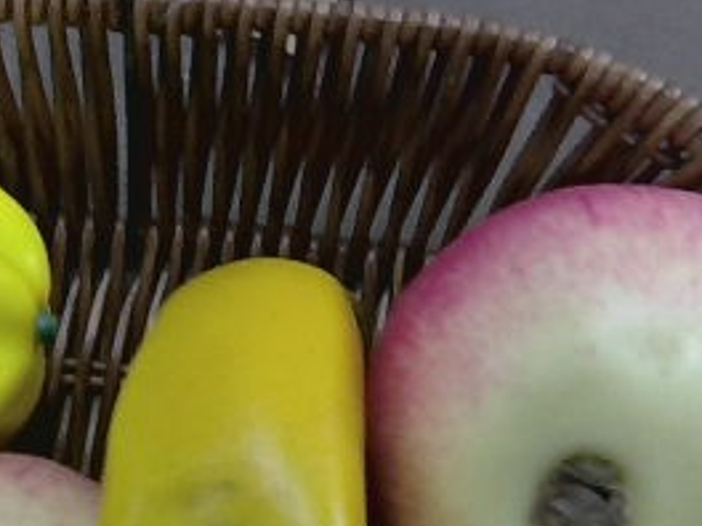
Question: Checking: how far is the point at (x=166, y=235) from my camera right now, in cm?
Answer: Maybe 24.7 cm.

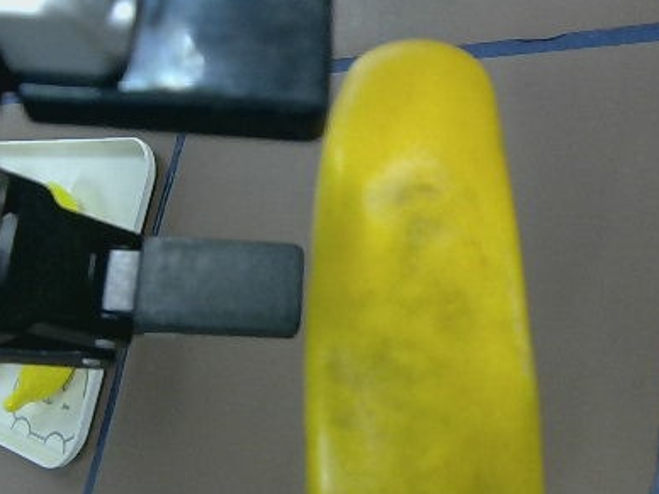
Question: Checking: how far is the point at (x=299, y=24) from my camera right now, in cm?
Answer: Maybe 9.9 cm.

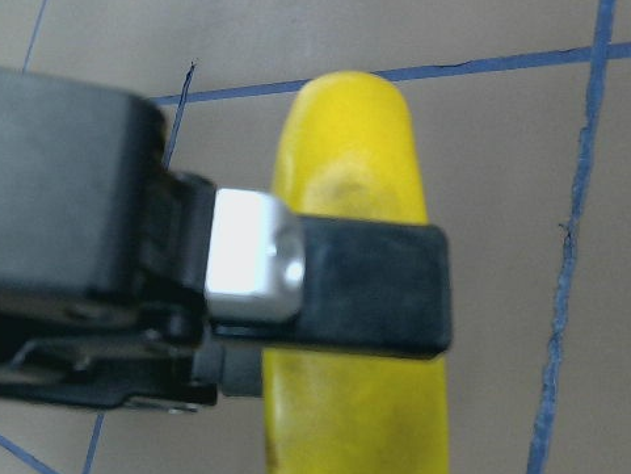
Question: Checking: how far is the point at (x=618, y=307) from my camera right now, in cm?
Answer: Maybe 33.3 cm.

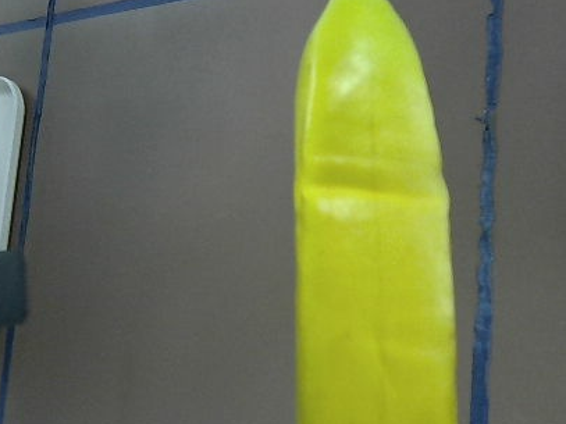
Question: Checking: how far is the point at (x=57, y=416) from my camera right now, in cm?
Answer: Maybe 52.0 cm.

